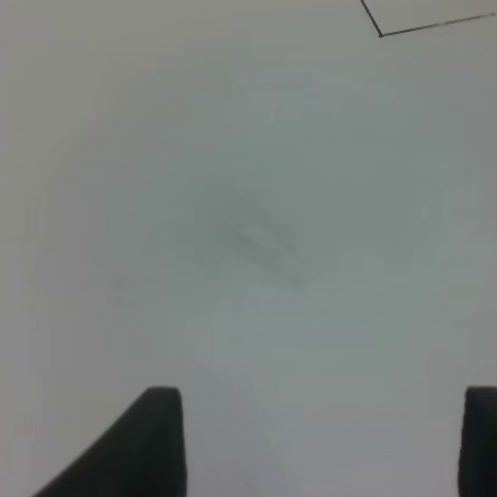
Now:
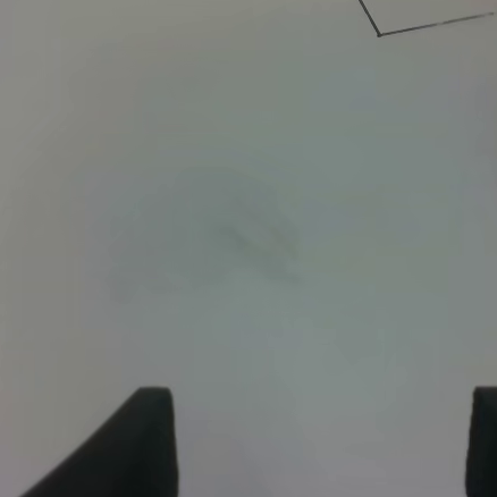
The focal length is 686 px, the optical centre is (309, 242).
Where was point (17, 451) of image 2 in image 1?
[22, 450]
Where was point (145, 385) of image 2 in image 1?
[154, 385]
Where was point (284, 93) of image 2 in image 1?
[286, 94]
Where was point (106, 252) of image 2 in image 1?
[109, 252]
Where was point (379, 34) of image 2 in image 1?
[381, 35]
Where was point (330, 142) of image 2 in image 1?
[333, 142]
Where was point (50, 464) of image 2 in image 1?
[55, 464]
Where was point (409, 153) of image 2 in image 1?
[411, 154]
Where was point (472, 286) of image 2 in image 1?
[475, 286]
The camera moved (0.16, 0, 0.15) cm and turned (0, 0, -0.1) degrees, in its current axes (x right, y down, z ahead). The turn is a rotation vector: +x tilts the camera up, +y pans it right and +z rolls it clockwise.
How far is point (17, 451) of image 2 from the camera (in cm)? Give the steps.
In image 1: (22, 450)
Lens distortion: small
Without the rotation = (22, 450) rotated by (0, 0, 0.1) degrees = (22, 449)
Disparity in x = 22 - 17 = 5 px, too small to triangulate
Depth by eye ≈ 34.2 cm
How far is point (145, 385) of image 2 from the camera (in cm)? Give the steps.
In image 1: (154, 385)
Lens distortion: small
Without the rotation = (154, 385) rotated by (0, 0, 0.1) degrees = (154, 385)
Disparity in x = 154 - 145 = 9 px, too small to triangulate
Depth by eye ≈ 36.5 cm
